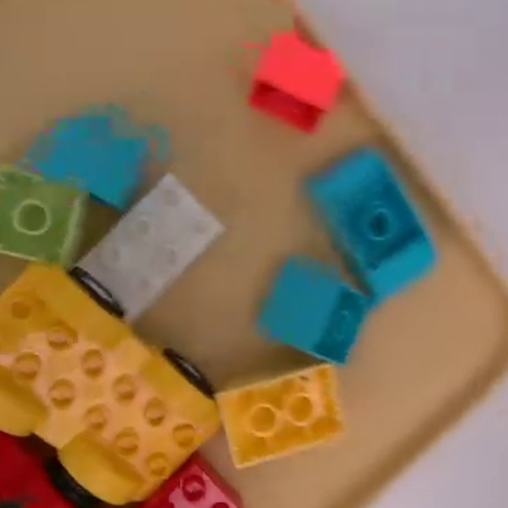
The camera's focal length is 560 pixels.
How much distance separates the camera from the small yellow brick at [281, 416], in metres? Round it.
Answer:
approx. 0.23 metres
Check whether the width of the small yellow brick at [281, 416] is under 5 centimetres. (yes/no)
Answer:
yes
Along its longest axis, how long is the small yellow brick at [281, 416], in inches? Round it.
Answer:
approx. 2 inches
